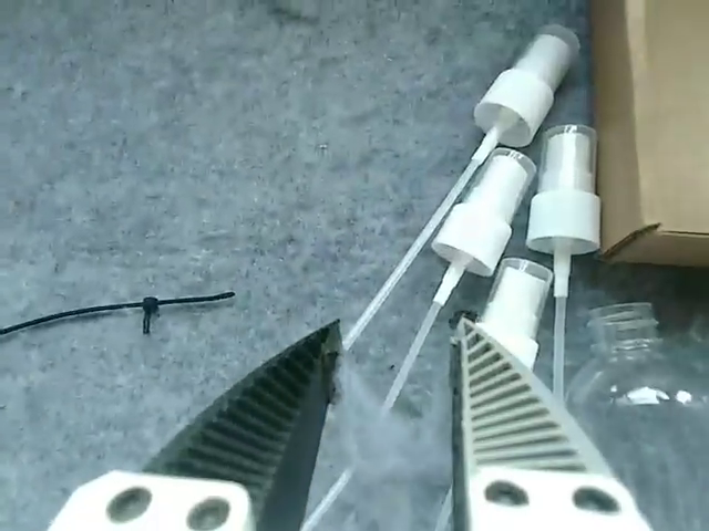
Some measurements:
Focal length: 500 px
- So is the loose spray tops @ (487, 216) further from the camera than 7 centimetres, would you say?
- Yes
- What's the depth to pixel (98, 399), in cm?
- 19.3 centimetres
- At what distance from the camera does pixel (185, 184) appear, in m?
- 0.207 metres
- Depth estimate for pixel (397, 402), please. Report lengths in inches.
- 6.9 inches
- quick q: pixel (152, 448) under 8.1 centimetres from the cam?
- No
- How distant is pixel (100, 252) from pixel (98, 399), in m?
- 0.059 metres
